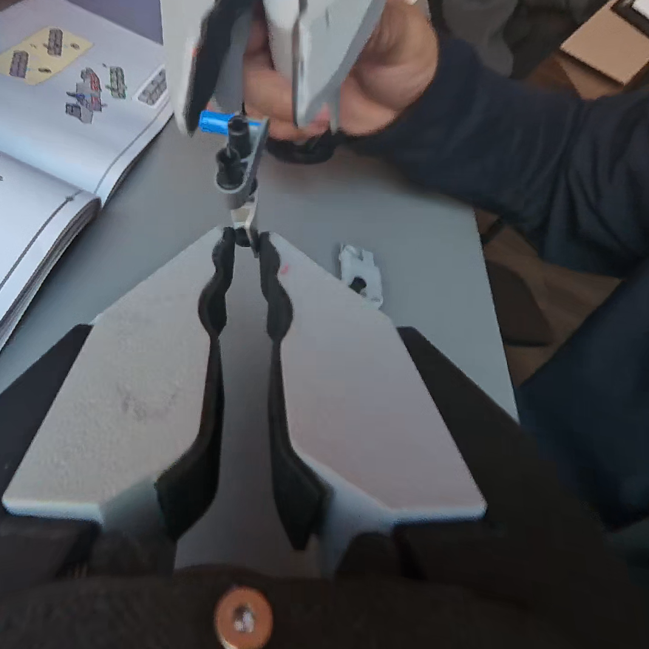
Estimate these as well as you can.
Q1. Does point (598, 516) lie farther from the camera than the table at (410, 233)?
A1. nope

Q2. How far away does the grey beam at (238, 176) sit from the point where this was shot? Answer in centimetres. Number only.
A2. 10.7

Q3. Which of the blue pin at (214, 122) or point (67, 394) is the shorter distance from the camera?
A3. point (67, 394)

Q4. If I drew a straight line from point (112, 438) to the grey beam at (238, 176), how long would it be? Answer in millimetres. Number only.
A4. 64

